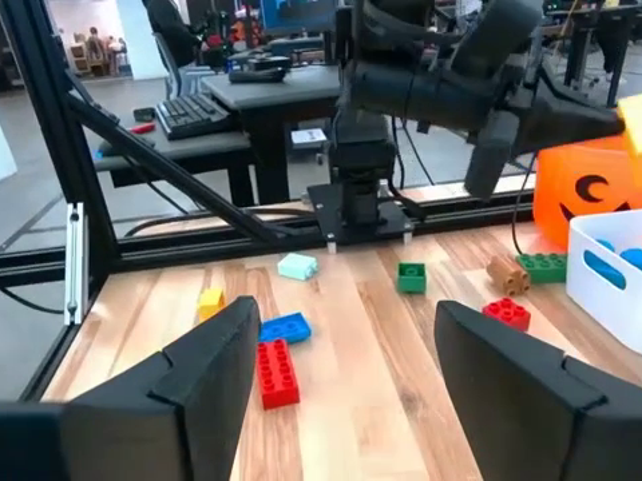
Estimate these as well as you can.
Of point (x=297, y=420) and point (x=175, y=319), the lower depth value goes to point (x=297, y=420).
Between point (x=423, y=422) and point (x=523, y=238), the one that lies farther from the camera is point (x=523, y=238).
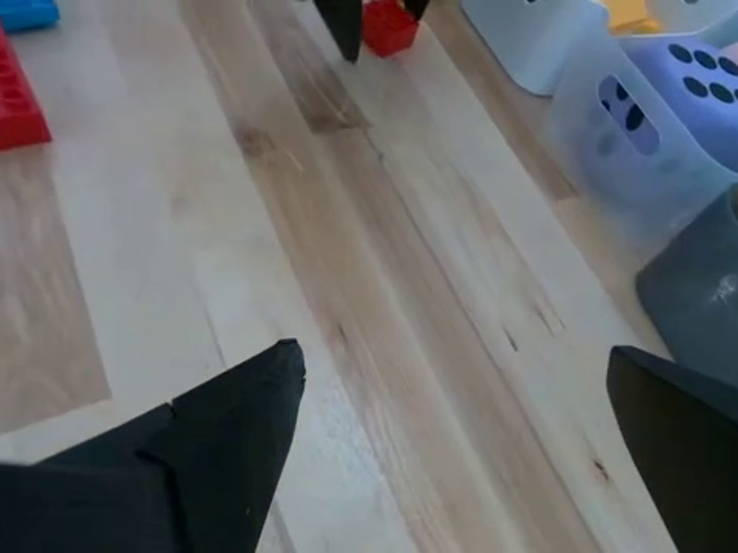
Of point (x=319, y=60) and point (x=714, y=257), the lower depth value goes to point (x=714, y=257).
